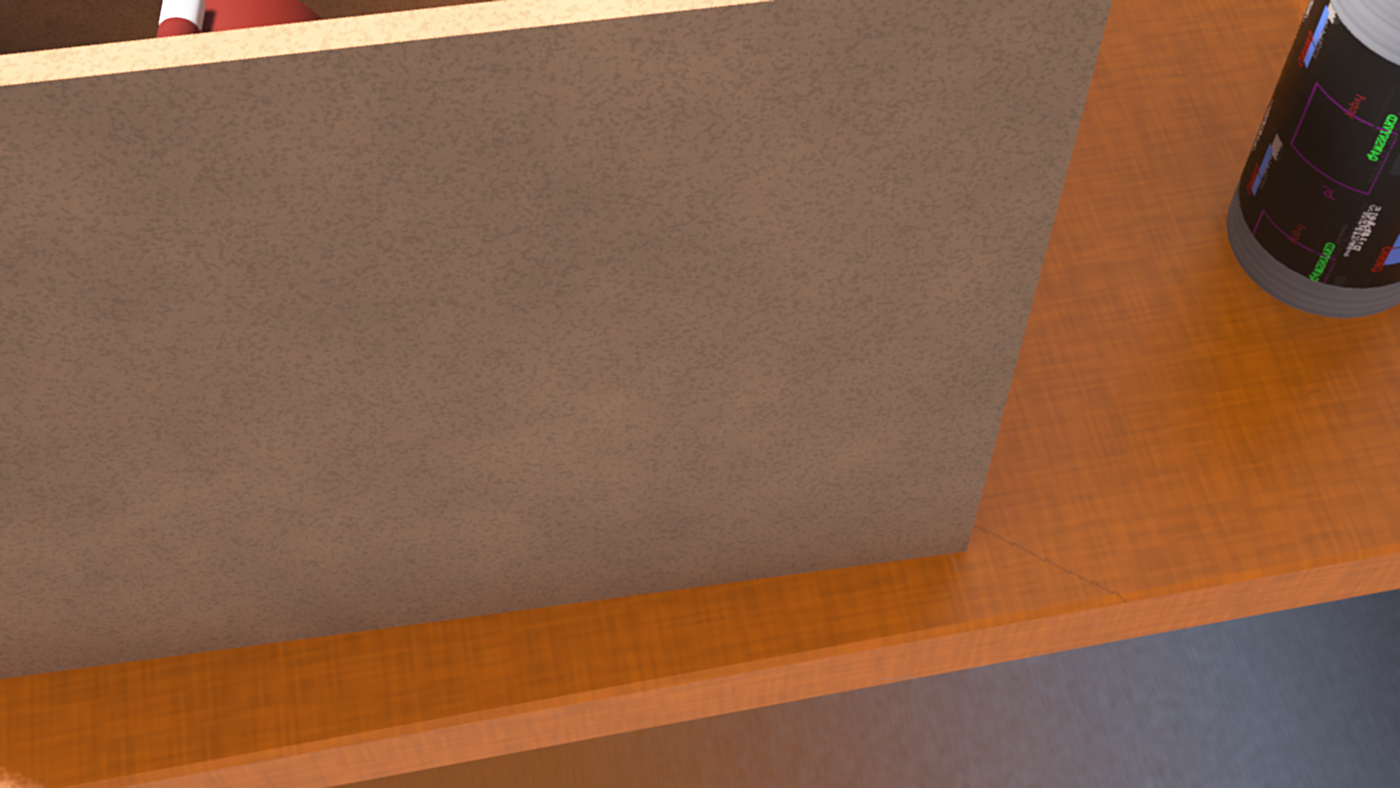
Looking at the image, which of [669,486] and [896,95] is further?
[669,486]

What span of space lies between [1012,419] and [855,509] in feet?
0.241

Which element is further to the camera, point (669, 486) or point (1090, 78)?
point (669, 486)

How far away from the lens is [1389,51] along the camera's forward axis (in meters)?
0.450

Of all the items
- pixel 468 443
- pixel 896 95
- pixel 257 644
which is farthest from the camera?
pixel 257 644

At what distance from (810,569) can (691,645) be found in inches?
1.48

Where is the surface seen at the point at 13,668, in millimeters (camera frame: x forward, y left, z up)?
(478, 175, -70)

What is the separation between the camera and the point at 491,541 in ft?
1.495

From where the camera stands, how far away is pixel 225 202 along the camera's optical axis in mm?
331

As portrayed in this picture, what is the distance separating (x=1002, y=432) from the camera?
20.39 inches

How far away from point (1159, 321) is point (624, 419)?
193 millimetres

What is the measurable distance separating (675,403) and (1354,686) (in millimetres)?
881

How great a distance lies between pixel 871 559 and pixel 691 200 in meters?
0.172

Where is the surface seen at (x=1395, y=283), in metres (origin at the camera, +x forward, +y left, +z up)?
(0.525, -0.194, 0.031)

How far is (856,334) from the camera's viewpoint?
0.398 meters

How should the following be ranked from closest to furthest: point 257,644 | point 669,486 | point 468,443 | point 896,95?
point 896,95
point 468,443
point 669,486
point 257,644

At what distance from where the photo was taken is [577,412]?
16.12 inches

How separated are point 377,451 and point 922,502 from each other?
140mm

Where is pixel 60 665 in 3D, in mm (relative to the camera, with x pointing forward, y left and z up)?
(480, 163, -69)

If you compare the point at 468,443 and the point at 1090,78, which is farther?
the point at 468,443

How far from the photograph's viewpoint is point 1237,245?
21.45 inches

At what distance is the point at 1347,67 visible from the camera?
46.3 centimetres

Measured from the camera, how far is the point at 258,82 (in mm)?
306
